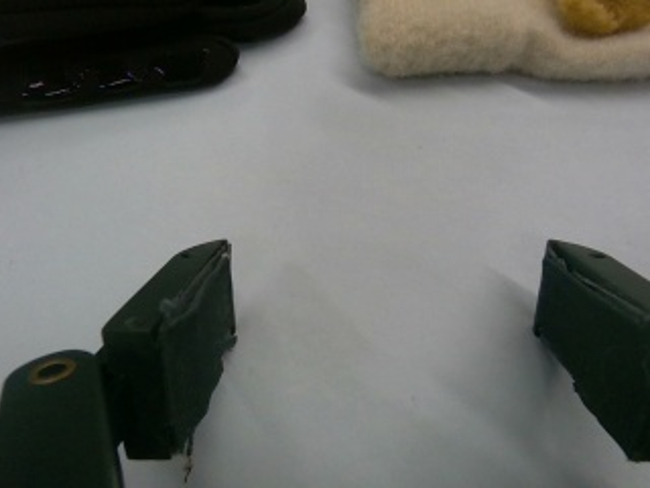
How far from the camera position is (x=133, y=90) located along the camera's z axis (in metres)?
0.143

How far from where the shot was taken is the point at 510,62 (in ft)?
0.449

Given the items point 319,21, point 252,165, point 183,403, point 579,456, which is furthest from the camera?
point 319,21

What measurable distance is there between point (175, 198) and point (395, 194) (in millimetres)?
62

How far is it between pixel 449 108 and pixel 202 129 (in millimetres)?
78

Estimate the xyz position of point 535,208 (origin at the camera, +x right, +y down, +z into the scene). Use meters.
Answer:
(0.058, -0.010, 0.119)

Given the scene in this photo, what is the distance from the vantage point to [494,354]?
100mm

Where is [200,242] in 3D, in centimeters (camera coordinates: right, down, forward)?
(-3.3, 0.0, 11.9)

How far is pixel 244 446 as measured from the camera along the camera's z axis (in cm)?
9.4

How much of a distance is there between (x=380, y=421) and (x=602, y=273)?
0.053 metres

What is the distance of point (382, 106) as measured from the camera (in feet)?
0.459

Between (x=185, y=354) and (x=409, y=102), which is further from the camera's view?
(x=409, y=102)

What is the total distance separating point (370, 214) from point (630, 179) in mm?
77

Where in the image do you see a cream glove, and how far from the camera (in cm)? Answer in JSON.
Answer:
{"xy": [571, 41], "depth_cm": 13.2}

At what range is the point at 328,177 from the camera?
12.7cm

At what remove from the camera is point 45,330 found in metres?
0.109

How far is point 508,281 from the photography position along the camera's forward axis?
0.357 ft

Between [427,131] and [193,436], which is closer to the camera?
[193,436]
